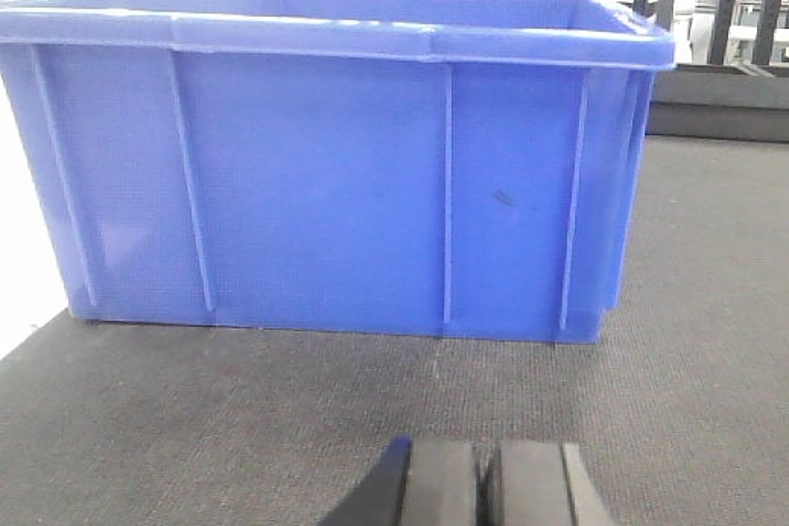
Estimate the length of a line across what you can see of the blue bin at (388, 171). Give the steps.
True span ≈ 32.4 cm
Edges: (31, 171), (637, 171)
Span in the image = 637 - 31 = 606 px
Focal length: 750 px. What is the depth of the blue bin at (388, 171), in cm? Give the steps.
Depth = focal length · true span / span in the image = 750 · 32.4 / 606 = 40.1 cm
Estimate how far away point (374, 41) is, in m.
0.344
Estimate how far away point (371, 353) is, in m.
0.422
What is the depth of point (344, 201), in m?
0.396
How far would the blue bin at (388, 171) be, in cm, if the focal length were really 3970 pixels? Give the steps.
Depth = focal length · true span / span in the image = 3970 · 32.4 / 606 = 212.3 cm
